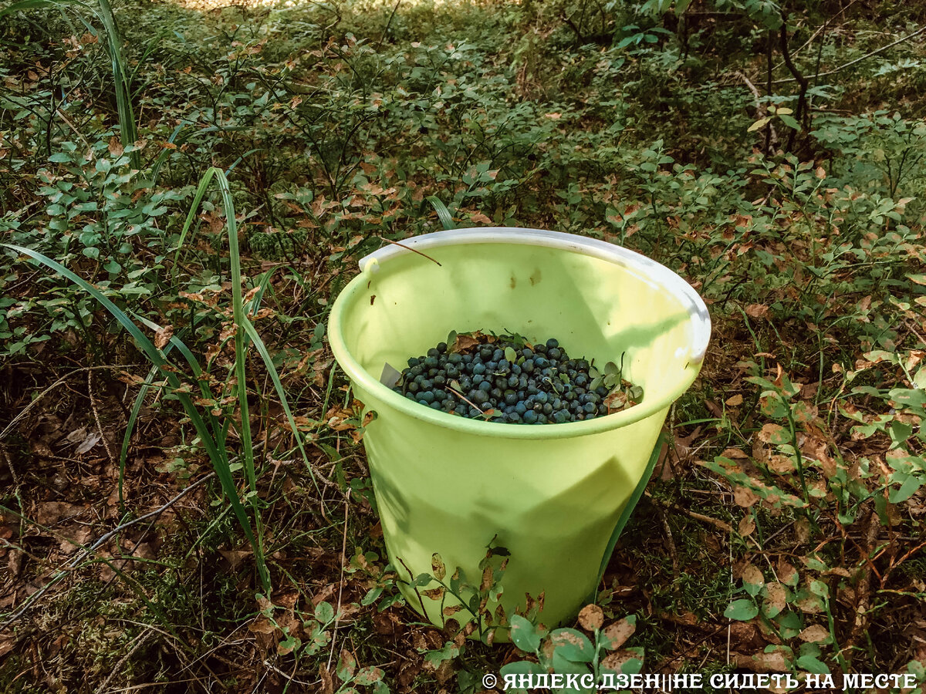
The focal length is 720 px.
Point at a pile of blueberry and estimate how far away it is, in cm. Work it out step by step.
Location: (504, 381)
Endpoints: (402, 374), (607, 390)
Apparent size = sqrt((607 - 402)^2 + (390 - 374)^2) = 206 px
Real size: about 15.8 cm
Distance = focal length * real size / apparent size = 720 * 15.8 / 206 = 55.2 cm
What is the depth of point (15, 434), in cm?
62.3
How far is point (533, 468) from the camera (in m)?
0.404
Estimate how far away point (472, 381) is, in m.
0.550
